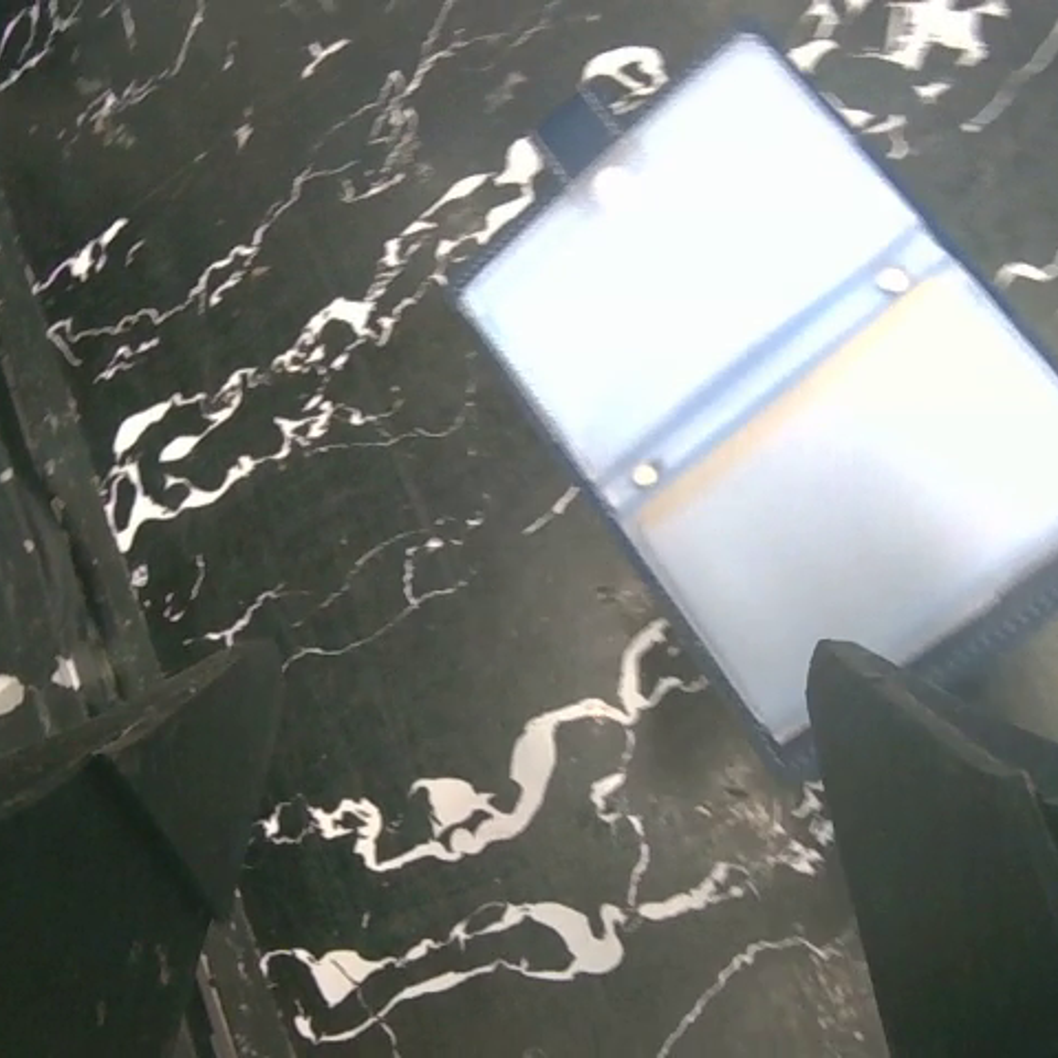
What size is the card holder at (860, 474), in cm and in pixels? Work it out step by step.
Real size ≈ 15.3 cm
Edges: (618, 115), (993, 654)
Size in the image = √((993 − 618)² + (654 − 115)²) = 657 px
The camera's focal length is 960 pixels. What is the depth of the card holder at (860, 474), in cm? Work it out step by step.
Distance from the camera = focal length × real size ÷ size in the image = 960 × 15.3 ÷ 657 = 22.4 cm
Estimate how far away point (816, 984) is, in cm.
22.0
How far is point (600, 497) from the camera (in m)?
0.235
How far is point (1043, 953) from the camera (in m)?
0.078
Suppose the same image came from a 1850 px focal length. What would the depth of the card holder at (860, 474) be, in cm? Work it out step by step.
Distance from the camera = focal length × real size ÷ size in the image = 1850 × 15.3 ÷ 657 = 43.1 cm
